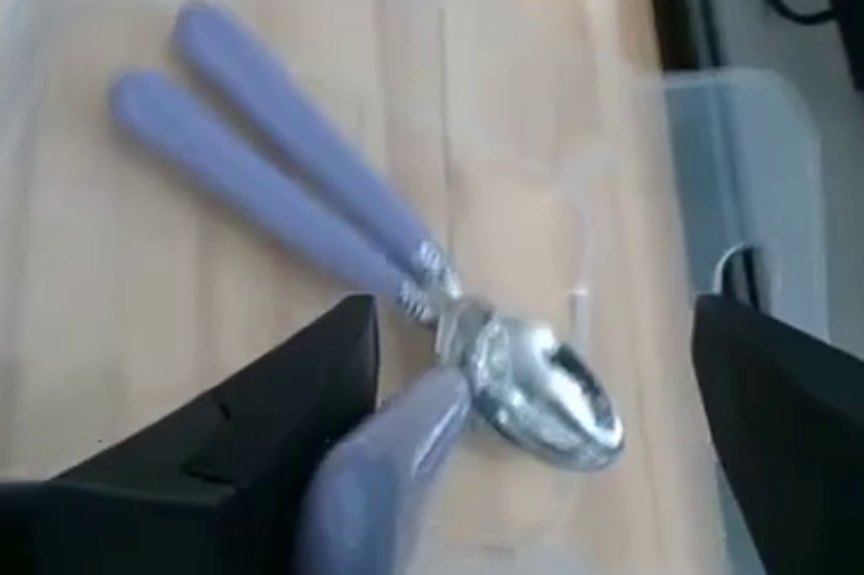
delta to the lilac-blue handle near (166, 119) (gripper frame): 9 cm to the left, 1 cm up and 8 cm forward
